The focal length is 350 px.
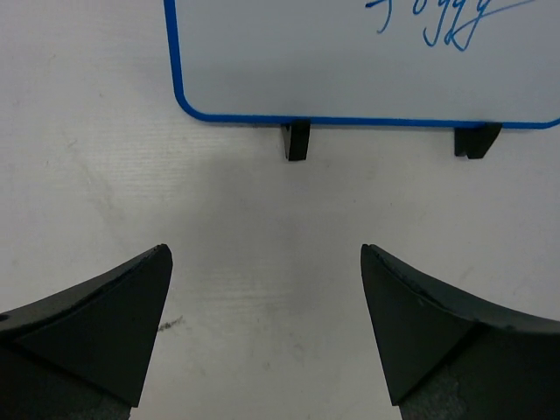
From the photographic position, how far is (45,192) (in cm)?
24.2

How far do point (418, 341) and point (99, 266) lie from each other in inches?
9.28

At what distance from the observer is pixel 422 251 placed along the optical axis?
0.955 feet

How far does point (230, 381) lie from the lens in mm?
278

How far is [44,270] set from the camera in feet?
0.812

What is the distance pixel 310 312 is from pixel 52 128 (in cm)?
23.6

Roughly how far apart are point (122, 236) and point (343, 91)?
188 mm

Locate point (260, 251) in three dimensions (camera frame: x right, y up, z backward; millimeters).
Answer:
(-14, -30, -270)

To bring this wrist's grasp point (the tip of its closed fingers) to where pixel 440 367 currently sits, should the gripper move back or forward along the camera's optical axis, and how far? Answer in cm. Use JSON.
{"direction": "back", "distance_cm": 7.2}

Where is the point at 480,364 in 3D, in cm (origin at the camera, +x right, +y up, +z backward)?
(3.7, -2.7, -6.1)

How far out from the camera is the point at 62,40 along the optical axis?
0.765 ft

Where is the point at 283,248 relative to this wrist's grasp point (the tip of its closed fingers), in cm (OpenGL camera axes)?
(0.9, -1.1, -12.3)

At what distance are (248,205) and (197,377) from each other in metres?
0.144

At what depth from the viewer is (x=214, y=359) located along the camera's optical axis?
10.80 inches

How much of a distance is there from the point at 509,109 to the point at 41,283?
0.368 meters

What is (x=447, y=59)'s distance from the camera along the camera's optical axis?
0.219 meters

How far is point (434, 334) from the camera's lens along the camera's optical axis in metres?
0.080

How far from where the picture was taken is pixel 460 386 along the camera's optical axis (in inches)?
2.72

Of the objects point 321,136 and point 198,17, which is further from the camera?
point 321,136

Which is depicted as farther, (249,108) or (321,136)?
(321,136)

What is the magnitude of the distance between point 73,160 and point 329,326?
0.768ft

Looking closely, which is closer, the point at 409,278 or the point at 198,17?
the point at 409,278

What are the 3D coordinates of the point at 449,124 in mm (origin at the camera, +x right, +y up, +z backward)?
(127, 66, -254)

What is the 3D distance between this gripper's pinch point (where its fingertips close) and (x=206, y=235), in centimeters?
12.4

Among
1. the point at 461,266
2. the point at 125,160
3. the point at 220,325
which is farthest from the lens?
the point at 461,266

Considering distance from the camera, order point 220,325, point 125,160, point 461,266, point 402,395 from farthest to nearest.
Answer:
point 461,266 > point 220,325 > point 125,160 > point 402,395

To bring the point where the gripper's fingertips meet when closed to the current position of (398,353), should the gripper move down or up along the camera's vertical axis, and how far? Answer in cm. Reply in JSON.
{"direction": "down", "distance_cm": 2.5}
